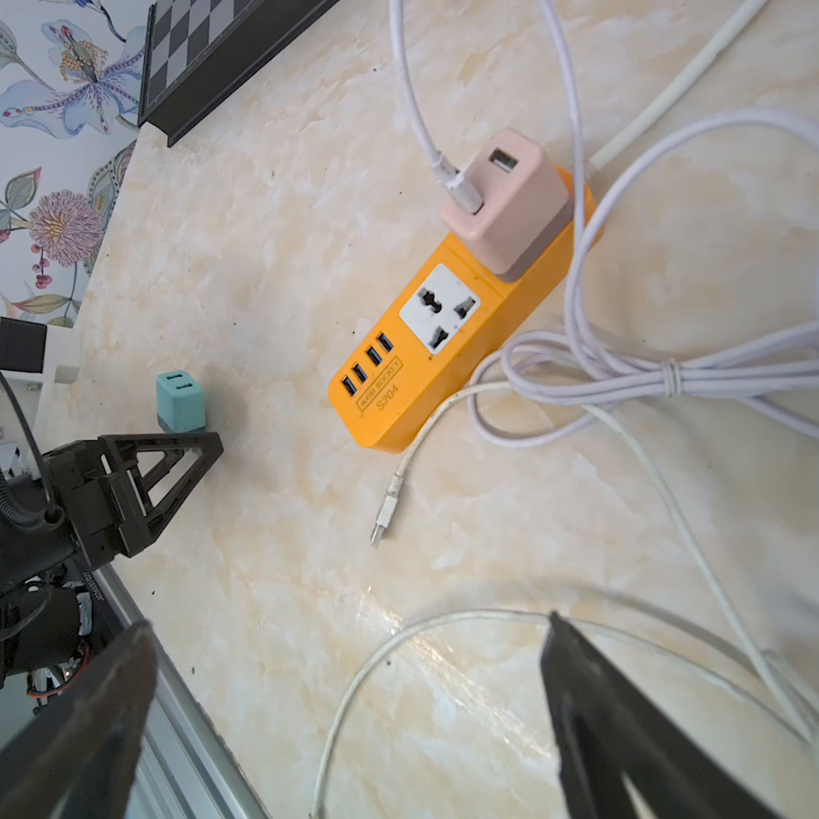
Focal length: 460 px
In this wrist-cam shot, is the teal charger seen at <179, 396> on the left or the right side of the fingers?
left

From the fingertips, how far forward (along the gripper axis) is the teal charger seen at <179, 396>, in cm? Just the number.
24.3

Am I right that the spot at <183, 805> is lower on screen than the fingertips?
yes

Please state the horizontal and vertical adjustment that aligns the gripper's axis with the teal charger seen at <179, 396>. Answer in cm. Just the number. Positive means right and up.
(-13.0, -6.8)

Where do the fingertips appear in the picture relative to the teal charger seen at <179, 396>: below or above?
below

